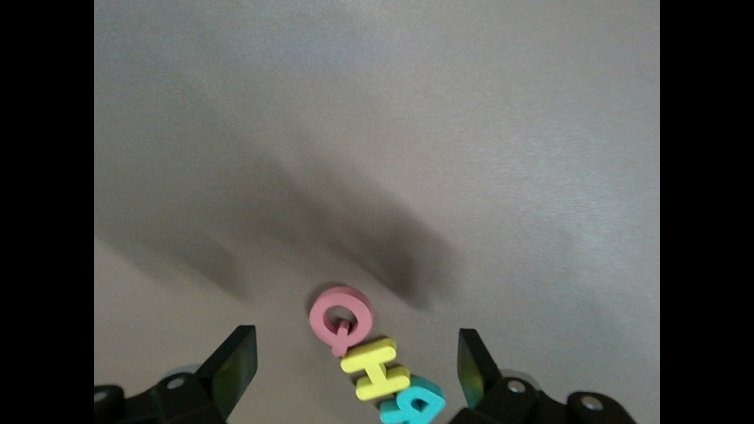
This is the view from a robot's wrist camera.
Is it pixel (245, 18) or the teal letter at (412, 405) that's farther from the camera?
The teal letter at (412, 405).
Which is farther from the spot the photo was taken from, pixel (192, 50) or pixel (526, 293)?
Pixel (526, 293).
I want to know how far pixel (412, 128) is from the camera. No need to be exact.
15 cm.
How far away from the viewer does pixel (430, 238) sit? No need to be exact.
17 cm.
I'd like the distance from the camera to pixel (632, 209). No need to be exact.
16 cm.
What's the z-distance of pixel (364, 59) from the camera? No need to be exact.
15 cm.
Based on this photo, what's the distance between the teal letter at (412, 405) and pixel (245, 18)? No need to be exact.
21 cm.
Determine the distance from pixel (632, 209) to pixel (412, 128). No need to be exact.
11 cm.
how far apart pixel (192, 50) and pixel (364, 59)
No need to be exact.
8 cm.
